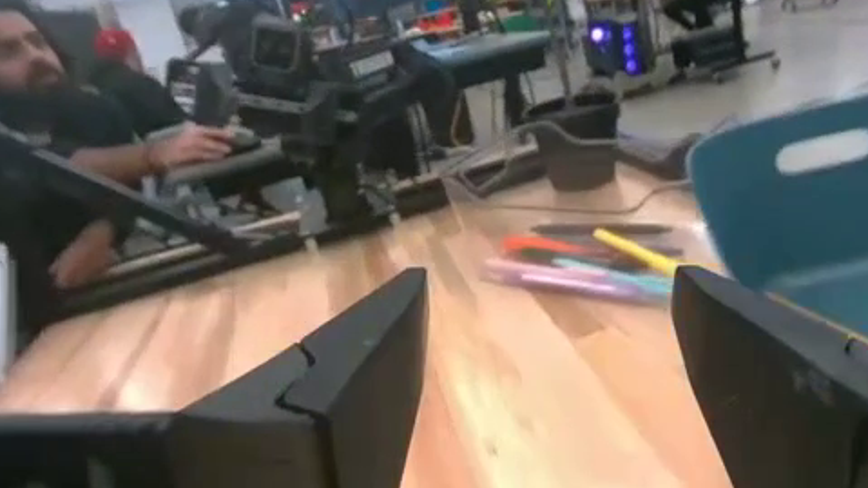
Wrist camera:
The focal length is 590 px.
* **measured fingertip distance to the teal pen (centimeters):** 38.7
